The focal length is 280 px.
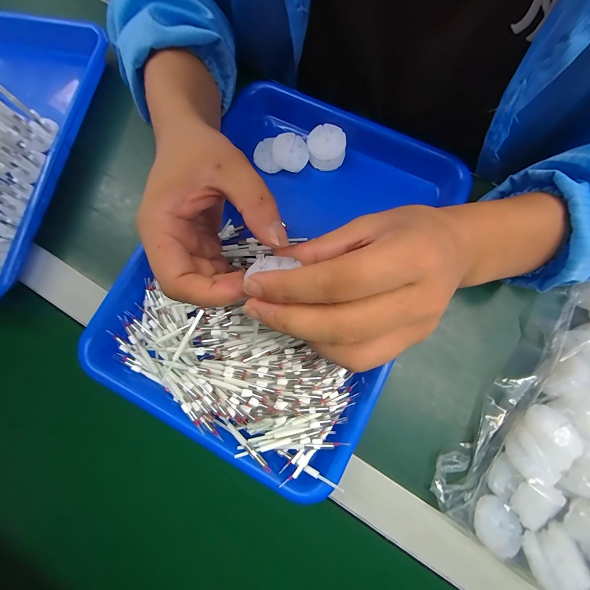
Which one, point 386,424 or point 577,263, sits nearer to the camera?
point 577,263

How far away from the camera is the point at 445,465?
9.07 inches

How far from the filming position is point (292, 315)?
0.144 m

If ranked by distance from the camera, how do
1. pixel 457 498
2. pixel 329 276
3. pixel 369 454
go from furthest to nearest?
pixel 369 454
pixel 457 498
pixel 329 276

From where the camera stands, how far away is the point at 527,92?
179 millimetres

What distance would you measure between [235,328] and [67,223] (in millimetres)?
237

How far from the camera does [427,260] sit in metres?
0.133

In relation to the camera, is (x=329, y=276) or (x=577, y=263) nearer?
(x=329, y=276)

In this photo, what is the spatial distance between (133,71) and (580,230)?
34.9cm

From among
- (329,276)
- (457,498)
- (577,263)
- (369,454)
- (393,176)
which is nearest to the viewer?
(329,276)

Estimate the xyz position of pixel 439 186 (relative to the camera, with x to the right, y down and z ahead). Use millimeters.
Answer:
(144, -108, 277)

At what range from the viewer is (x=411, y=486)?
23.7 cm

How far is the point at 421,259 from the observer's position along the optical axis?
13.3cm

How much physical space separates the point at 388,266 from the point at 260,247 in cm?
16.7

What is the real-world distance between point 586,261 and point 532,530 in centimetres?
20.6

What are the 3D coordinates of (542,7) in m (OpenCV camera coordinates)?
(0.147, -0.172, 0.166)

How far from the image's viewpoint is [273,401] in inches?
8.61

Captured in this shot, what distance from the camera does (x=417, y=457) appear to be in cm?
24.1

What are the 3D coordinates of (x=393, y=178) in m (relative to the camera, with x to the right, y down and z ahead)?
(0.102, -0.121, 0.288)

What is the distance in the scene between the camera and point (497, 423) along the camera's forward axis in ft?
0.760

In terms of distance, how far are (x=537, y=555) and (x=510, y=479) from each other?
50 mm

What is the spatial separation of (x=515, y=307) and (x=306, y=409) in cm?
21.4

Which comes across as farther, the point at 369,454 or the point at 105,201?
the point at 105,201
